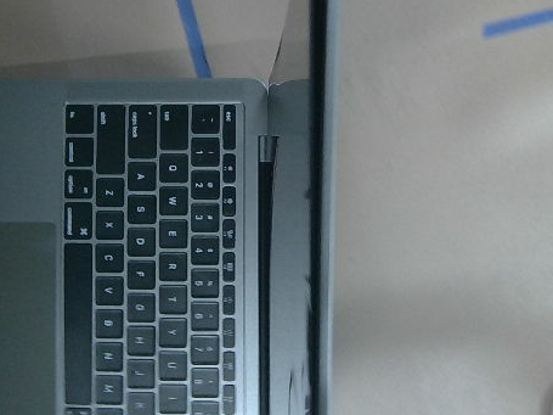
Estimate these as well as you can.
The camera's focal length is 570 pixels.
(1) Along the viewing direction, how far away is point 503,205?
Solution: Looks like 413mm.
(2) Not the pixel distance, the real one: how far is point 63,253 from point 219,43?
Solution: Estimated: 167mm.
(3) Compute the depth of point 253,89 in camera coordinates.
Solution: About 332mm.
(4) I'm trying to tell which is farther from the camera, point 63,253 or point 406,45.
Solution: Point 406,45 is more distant.
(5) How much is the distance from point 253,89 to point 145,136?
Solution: 69mm
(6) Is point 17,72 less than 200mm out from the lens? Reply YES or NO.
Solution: NO
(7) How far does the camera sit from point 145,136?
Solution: Estimated at 332mm.
